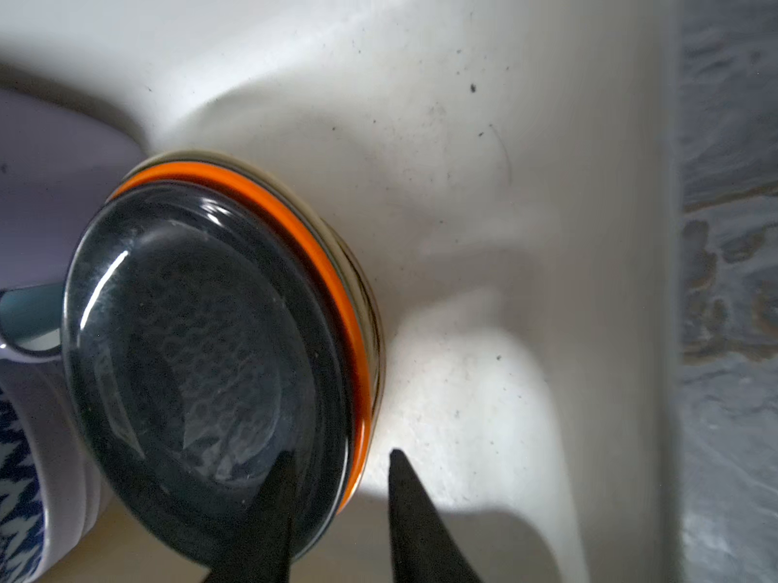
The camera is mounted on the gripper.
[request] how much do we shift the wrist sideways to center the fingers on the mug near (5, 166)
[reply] 5.1 inches to the left, roughly.
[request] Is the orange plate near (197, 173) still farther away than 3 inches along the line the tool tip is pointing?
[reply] no
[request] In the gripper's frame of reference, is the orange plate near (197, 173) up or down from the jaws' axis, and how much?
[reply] A correction of 2.7 inches up.
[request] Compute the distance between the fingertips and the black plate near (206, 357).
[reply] The black plate near (206, 357) is 2.2 inches away.
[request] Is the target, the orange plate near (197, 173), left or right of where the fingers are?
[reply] Should be left.
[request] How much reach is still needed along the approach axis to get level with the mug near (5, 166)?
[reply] Approximately 2.8 inches.
